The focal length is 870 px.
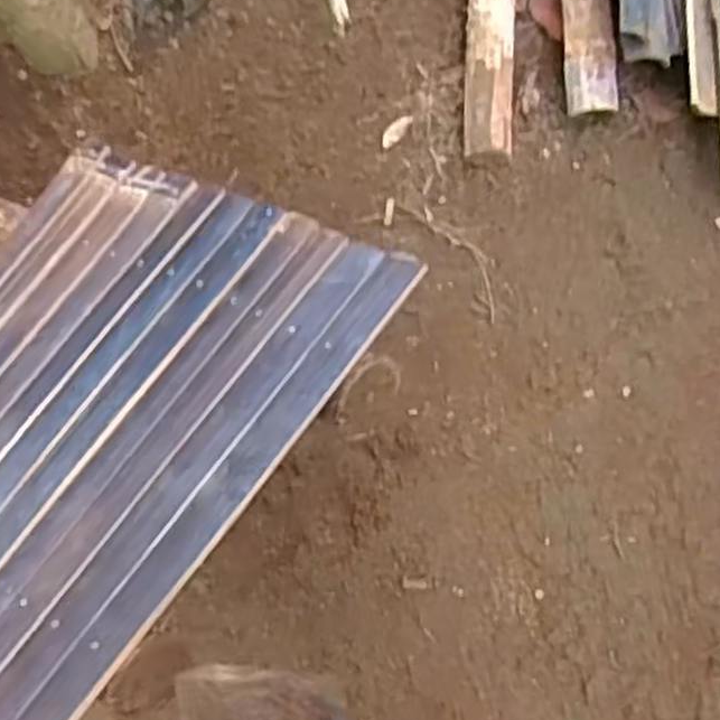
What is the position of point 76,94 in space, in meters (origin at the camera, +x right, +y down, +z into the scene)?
(-0.397, -0.358, 1.271)

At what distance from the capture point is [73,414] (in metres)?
0.58

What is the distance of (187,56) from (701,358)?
0.81m

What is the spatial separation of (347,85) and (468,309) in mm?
359

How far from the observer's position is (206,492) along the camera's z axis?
503mm

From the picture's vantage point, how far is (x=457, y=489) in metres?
1.12

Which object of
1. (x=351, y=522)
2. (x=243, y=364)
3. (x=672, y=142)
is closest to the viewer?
(x=243, y=364)

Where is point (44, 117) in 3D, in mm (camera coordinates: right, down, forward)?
(-442, -328, 1264)

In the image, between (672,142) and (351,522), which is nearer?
(351,522)

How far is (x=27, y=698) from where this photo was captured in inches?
17.59

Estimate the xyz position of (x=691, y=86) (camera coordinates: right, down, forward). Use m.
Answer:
(0.411, -0.329, 1.187)

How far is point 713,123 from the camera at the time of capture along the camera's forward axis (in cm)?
124.6

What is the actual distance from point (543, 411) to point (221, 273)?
0.64 metres

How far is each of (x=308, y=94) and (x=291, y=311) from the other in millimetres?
760

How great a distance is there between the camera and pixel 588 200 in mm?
1230

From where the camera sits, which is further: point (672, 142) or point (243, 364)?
point (672, 142)

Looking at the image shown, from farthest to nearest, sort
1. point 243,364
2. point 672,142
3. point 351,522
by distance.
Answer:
point 672,142
point 351,522
point 243,364

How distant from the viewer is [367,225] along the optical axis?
122.2 cm

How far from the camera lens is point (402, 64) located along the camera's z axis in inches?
50.62

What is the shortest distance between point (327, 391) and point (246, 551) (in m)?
0.62

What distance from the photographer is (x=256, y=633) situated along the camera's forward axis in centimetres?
106.3

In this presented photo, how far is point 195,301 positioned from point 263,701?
11.55 inches
